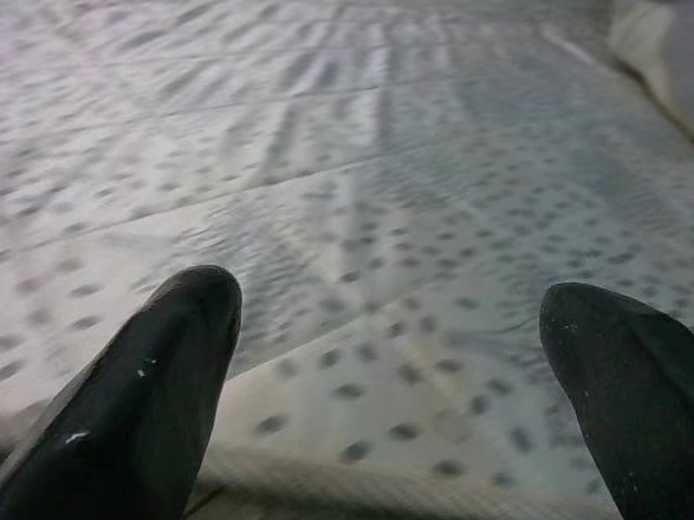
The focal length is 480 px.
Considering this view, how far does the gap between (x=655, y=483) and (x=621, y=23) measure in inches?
26.22

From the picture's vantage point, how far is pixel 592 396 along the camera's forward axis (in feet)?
0.272

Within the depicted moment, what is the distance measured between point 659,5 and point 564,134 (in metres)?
0.258

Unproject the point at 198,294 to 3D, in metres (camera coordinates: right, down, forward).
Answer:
(-0.026, 0.006, 0.086)

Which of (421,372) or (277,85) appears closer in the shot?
(421,372)

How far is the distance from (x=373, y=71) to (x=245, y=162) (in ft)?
0.735

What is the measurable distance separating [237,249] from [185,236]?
25 mm

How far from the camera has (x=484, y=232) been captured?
256 millimetres

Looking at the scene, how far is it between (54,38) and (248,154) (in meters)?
0.250

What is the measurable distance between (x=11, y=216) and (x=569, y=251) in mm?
271

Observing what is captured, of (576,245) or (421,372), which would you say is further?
(576,245)

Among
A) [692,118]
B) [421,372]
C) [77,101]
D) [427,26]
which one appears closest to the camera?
[421,372]

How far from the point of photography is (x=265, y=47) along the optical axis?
0.459 meters

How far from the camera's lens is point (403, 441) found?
0.153m

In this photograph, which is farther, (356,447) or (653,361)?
(356,447)

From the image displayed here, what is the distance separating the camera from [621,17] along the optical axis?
0.576 meters

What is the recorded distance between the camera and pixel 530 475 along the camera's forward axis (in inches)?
5.89

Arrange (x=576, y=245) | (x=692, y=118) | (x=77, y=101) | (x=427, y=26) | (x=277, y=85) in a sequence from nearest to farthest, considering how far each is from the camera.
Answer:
(x=576, y=245), (x=77, y=101), (x=277, y=85), (x=692, y=118), (x=427, y=26)

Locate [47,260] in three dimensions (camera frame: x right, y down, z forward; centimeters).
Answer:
(-12.1, 0.0, 19.9)

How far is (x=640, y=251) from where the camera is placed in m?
0.266

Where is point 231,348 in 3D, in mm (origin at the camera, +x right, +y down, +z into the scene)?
(-24, 18, 102)

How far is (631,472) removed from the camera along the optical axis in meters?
0.072

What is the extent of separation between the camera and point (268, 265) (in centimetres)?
21.3
